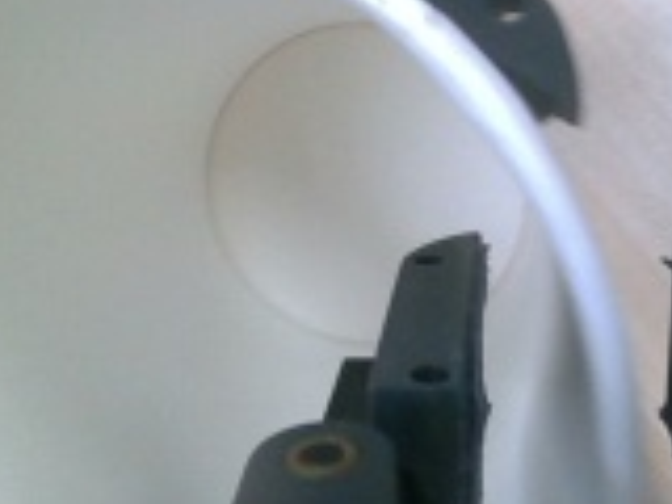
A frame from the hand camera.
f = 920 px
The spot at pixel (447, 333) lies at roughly 8 cm from the camera.
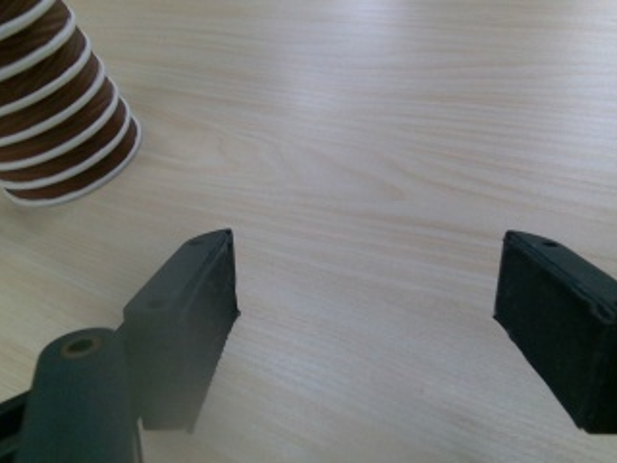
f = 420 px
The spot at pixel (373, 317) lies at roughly 17 cm from the camera.
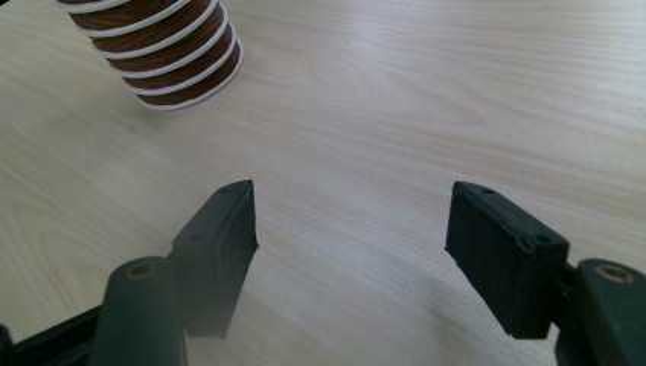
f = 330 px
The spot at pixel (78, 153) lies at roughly 23 cm from the camera.
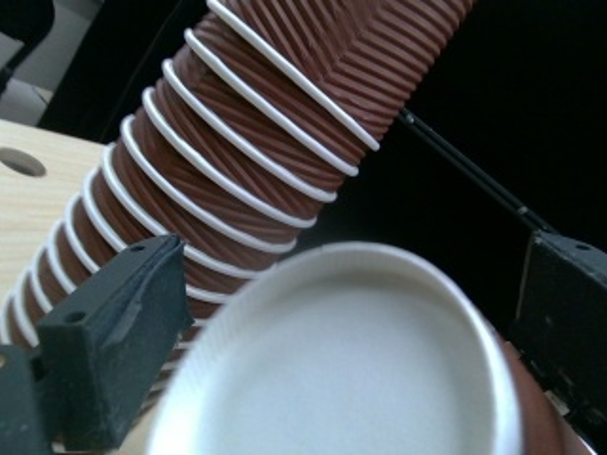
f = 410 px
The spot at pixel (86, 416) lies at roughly 7 cm from the camera.
